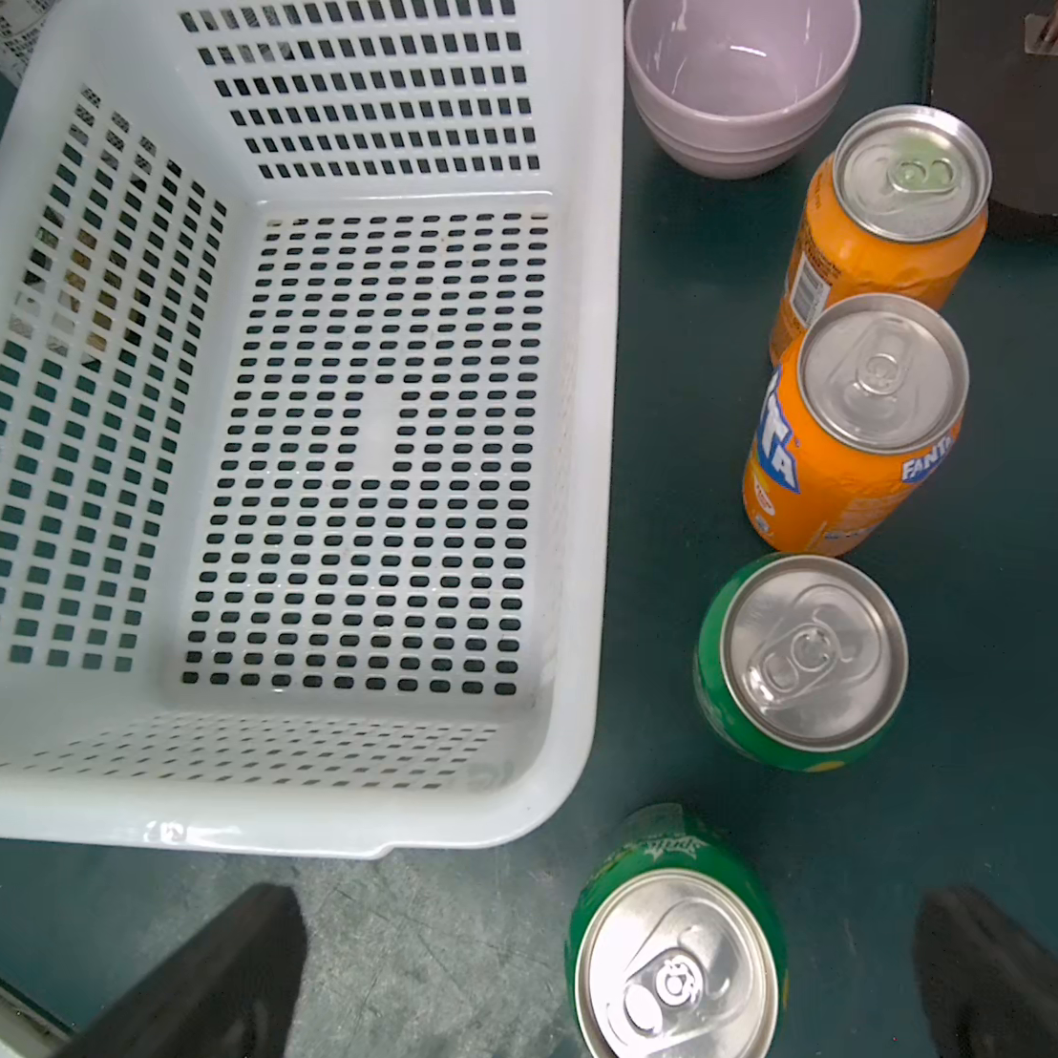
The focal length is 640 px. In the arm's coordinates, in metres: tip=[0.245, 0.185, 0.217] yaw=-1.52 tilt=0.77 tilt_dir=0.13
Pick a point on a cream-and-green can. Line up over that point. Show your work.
Cream-and-green can: at (675, 952)
Where the gripper would land: (619, 853)
Gap right in the image: about 0.016 m
Gap up in the image: about -0.023 m
Image right, in the arm's axes = (cos(yaw), sin(yaw)) = (cos(-1.52), sin(-1.52)) = (0.051, -0.999)
Image up, in the arm's axes = (-sin(yaw), cos(yaw)) = (0.999, 0.051)
Move = gap right * image right + gap up * image up = 0.016 * (0.051, -0.999) + (-0.023) * (0.999, 0.051) = (-0.022, -0.017) m
Goal = tip + move = (0.245, 0.185) + (-0.022, -0.017) = (0.223, 0.168) m
Distance to move = sqrt((-0.022)^2 + (-0.017)^2) = 0.028 m
Already lined up (within 0.02 m)? 0.028 >= 0.02, so no
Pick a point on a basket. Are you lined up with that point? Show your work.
Basket: at (229, 610)
Where the gripper would land: (619, 853)
Gap right in the image: about -0.205 m
Gap up in the image: about 0.096 m
Image right, in the arm's axes = (cos(yaw), sin(yaw)) = (cos(-1.52), sin(-1.52)) = (0.051, -0.999)
Image up, in the arm's axes = (-sin(yaw), cos(yaw)) = (0.999, 0.051)
Move = gap right * image right + gap up * image up = -0.205 * (0.051, -0.999) + 0.096 * (0.999, 0.051) = (0.085, 0.210) m
Goal = tip + move = (0.245, 0.185) + (0.085, 0.210) = (0.330, 0.395) m
Distance to move = sqrt(0.085^2 + 0.210^2) = 0.227 m
Lined up (within 0.02 m)? 0.227 >= 0.02, so no
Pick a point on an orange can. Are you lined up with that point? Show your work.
Orange can: at (892, 228)
Where the gripper would land: (619, 853)
Gap right in the image: about 0.100 m
Gap up in the image: about 0.200 m
Image right, in the arm's axes = (cos(yaw), sin(yaw)) = (cos(-1.52), sin(-1.52)) = (0.051, -0.999)
Image up, in the arm's axes = (-sin(yaw), cos(yaw)) = (0.999, 0.051)
Move = gap right * image right + gap up * image up = 0.100 * (0.051, -0.999) + 0.200 * (0.999, 0.051) = (0.205, -0.090) m
Goal = tip + move = (0.245, 0.185) + (0.205, -0.090) = (0.450, 0.095) m
Distance to move = sqrt(0.205^2 + (-0.090)^2) = 0.224 m
Lined up (within 0.02 m)? 0.224 >= 0.02, so no
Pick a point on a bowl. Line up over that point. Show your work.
Bowl: at (739, 69)
Where the gripper would land: (619, 853)
Gap right in the image: about 0.067 m
Gap up in the image: about 0.384 m
Image right, in the arm's axes = (cos(yaw), sin(yaw)) = (cos(-1.52), sin(-1.52)) = (0.051, -0.999)
Image up, in the arm's axes = (-sin(yaw), cos(yaw)) = (0.999, 0.051)
Move = gap right * image right + gap up * image up = 0.067 * (0.051, -0.999) + 0.384 * (0.999, 0.051) = (0.387, -0.047) m
Goal = tip + move = (0.245, 0.185) + (0.387, -0.047) = (0.632, 0.138) m
Distance to move = sqrt(0.387^2 + (-0.047)^2) = 0.390 m
Already lined up (within 0.02 m)? 0.390 >= 0.02, so no
